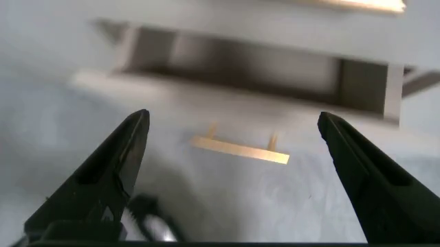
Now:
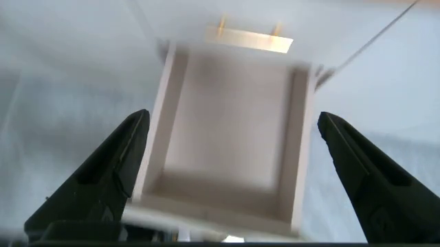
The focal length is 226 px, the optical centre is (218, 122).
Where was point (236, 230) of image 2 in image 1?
out of view
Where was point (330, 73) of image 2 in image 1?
[425, 75]
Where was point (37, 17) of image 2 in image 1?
out of view
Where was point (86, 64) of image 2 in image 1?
[22, 55]
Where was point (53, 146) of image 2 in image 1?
[15, 159]
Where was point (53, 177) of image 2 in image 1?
[13, 198]
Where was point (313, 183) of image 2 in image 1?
[346, 222]
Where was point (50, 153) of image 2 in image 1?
[11, 167]
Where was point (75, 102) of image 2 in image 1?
[44, 104]
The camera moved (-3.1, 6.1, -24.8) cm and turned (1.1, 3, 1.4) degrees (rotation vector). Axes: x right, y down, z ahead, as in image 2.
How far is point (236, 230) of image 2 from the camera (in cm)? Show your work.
Same point in image 1: out of view, so can't triangulate
Depth ≈ 43.9 cm
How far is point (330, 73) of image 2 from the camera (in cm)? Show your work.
Same point in image 1: (425, 75)
Lens distortion: small
With the camera's turn undone = (425, 75) rotated by (-1.1, -3, -1.4) degrees = (402, 77)
Shift in x = 402 − 330 = 72 px
Pixels from centre = 402 − 218 = 184 px
Depth = (focal length × move right − pixels from centre × move ahead) ÷ shift = (226 × (-3.1) − 184 × (-24.8)) ÷ 72 = (-700.6 − (-4563.2)) ÷ 72 = 3862.6 ÷ 72 = 53.6 cm
